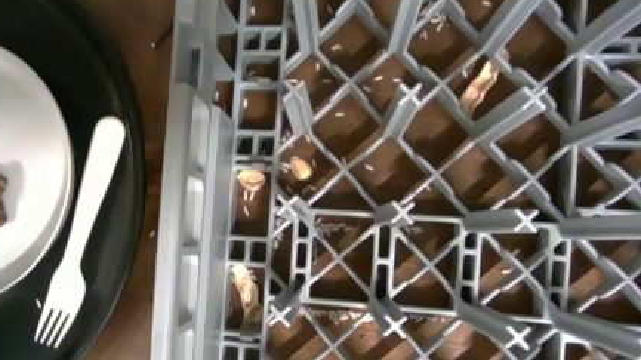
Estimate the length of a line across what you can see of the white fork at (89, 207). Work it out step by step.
Real size ≈ 16.4 cm
Edge pixels: (50, 344), (116, 118)
Size in the image = √((116 - 50)² + (344 - 118)²) = 235 px
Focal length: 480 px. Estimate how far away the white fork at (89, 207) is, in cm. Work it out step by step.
Depth = focal length × real size / size in the image = 480 × 16.4 / 235 = 33.5 cm
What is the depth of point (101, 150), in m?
0.326
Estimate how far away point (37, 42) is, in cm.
34.5
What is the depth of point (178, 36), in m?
0.227
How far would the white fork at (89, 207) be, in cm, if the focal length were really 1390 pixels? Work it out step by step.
Depth = focal length × real size / size in the image = 1390 × 16.4 / 235 = 97.0 cm
